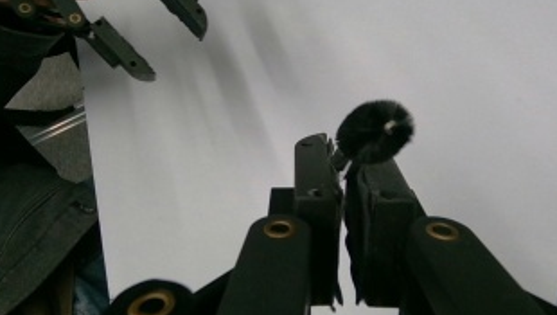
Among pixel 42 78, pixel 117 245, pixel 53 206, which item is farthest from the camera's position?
pixel 42 78

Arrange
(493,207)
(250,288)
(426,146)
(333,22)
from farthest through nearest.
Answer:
(333,22) > (426,146) > (493,207) > (250,288)

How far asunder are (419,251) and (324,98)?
0.754 ft

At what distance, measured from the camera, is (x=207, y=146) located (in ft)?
0.987

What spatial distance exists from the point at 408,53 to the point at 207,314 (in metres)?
0.267

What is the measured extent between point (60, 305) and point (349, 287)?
27.3 cm

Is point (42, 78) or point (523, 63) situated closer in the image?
point (523, 63)

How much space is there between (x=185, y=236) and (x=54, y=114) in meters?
1.245

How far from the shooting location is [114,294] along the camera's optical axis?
0.885ft

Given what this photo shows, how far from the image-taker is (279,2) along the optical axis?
35.1 cm

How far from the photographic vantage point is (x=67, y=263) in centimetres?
38.1

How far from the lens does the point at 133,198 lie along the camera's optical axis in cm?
30.0

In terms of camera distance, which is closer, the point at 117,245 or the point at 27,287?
the point at 117,245

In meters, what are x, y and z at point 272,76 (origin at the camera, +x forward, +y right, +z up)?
(0.313, -0.005, 0.065)

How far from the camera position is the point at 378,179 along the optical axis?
0.273ft

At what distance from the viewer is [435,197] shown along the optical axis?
9.14 inches

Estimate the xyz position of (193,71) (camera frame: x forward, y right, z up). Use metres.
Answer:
(0.343, -0.074, 0.076)

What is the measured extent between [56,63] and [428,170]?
155.3 cm

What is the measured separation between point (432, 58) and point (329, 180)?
0.749ft

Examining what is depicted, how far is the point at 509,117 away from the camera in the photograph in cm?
24.0

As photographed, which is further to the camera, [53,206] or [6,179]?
[6,179]

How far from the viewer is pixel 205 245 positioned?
265mm

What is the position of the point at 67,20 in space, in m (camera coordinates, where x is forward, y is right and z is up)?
(0.211, -0.113, 0.074)
